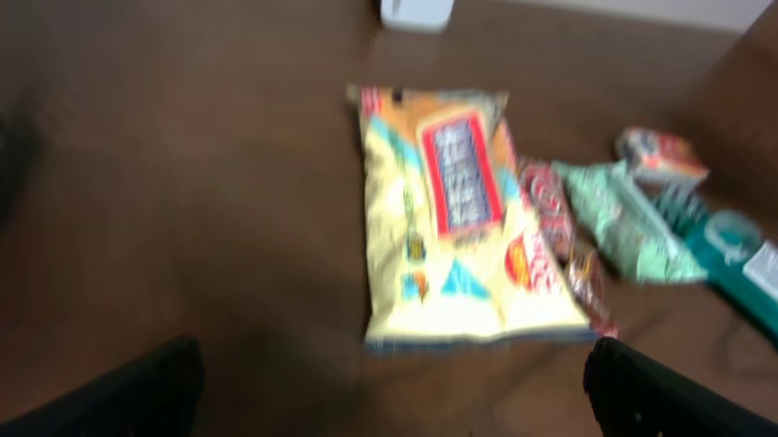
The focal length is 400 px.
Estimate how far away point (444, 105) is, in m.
0.272
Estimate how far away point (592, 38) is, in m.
0.597
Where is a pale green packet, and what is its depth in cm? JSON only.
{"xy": [641, 248], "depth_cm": 28.4}
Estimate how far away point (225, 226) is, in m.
0.243
